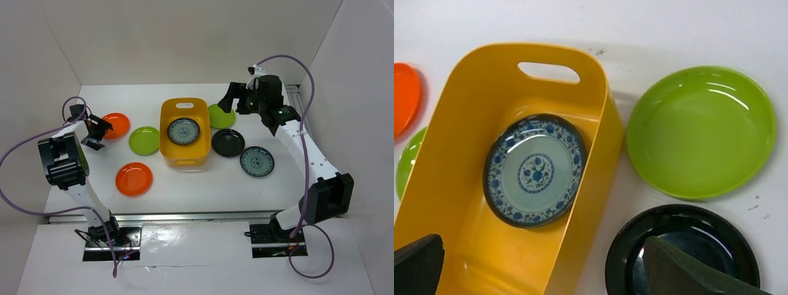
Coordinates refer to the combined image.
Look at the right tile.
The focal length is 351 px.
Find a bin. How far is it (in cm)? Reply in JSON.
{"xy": [503, 282], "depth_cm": 45.9}
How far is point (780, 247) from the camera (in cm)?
33.8
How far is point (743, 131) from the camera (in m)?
0.368
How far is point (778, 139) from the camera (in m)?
0.357
